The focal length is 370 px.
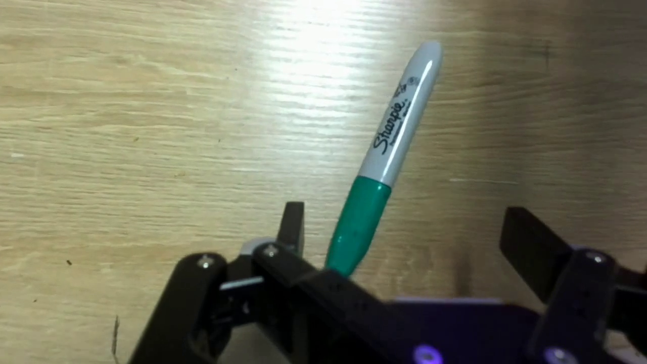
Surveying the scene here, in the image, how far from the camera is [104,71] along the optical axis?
0.667ft

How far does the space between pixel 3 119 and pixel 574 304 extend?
26.5 cm

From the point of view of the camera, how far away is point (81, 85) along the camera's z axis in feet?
0.663

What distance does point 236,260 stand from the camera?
120 mm

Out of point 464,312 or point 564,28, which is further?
point 564,28

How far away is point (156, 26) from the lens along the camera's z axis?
20.8cm

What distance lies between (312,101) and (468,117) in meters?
0.091

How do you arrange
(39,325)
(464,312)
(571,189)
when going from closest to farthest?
(464,312) < (39,325) < (571,189)

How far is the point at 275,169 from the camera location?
0.204m

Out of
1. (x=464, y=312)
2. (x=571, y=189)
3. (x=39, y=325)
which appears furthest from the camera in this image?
(x=571, y=189)

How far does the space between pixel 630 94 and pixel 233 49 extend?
239mm

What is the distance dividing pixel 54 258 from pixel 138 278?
44mm

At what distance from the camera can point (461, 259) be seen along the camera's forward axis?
0.208 m

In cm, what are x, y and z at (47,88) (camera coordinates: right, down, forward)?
(-15.2, -5.1, 20.1)

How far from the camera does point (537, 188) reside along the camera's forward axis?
0.215 meters

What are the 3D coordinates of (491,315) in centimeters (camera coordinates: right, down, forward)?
(4.1, 3.3, 9.2)

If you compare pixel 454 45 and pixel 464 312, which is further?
pixel 454 45

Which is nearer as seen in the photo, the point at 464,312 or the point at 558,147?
the point at 464,312

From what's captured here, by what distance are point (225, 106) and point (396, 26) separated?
11.1cm

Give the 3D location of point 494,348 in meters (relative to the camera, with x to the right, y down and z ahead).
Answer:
(0.037, 0.036, 0.081)

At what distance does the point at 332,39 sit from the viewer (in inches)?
8.44

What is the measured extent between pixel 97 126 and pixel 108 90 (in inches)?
0.81

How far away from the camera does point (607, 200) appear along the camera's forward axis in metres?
0.219
